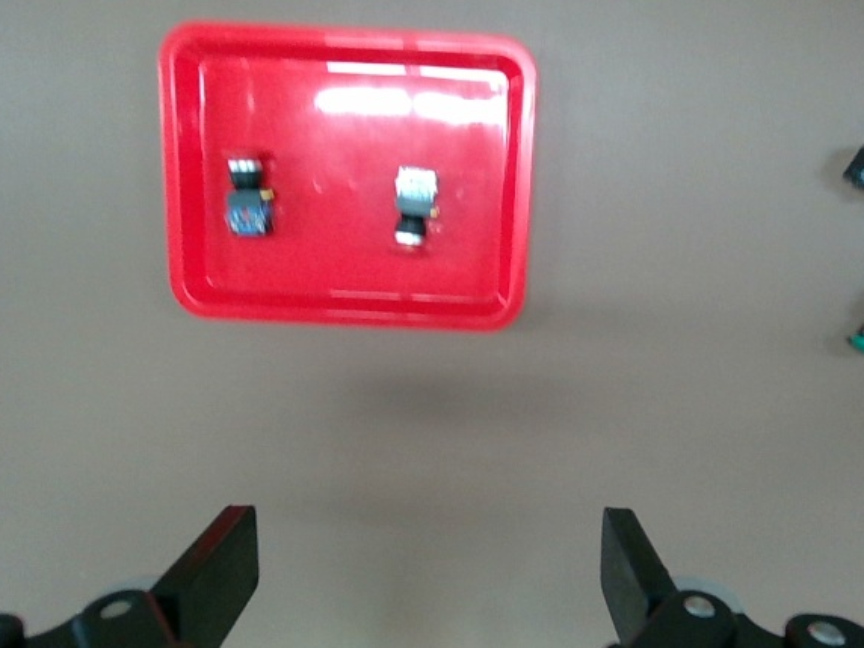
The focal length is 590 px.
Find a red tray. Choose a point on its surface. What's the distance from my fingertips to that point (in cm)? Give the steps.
Where the fingertips would meet: pixel (431, 521), depth ≈ 16.4 cm
Red tray: pixel (334, 127), depth ≈ 54.3 cm
Forward = object depth − fingertip depth = 54.3 − 16.4 = 37.9 cm
Right of the fingertips ≈ -11.4 cm
Down from the fingertips ≈ -22.2 cm
Straight-line distance = √(forward² + right² + down²) = √(37.9² + (-11.4)² + (-22.2)²) = 45.4 cm
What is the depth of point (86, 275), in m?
0.57
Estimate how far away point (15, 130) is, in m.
0.54
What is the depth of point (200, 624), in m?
0.12
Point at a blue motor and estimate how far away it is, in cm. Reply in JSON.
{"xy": [248, 200], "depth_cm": 52.5}
